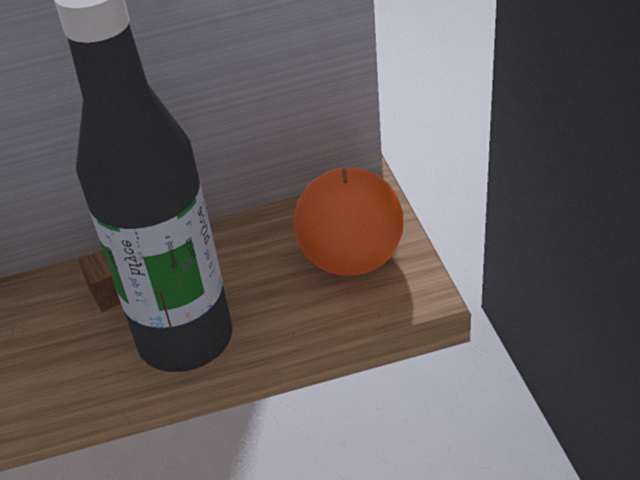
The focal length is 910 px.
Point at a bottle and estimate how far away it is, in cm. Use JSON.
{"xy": [144, 196], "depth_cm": 45.0}
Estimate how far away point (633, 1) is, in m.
0.856
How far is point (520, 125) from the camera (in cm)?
119.7
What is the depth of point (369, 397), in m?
1.446
